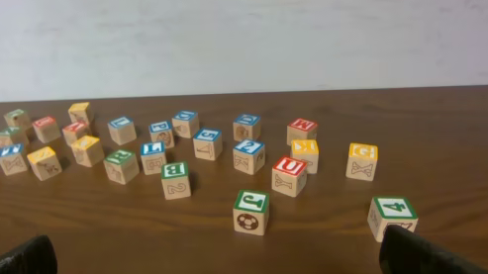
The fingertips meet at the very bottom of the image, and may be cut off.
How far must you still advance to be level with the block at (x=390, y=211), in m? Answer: About 0.167 m.
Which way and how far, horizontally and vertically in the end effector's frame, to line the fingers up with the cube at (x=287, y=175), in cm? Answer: Go 8.2 cm to the right and 10.6 cm down.
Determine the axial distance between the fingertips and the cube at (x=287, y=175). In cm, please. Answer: 23.2 cm in the pointing direction.
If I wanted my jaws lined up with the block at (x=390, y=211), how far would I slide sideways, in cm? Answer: 16.2 cm to the right, more or less.
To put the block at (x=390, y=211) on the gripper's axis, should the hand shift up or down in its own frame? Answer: Shift down.
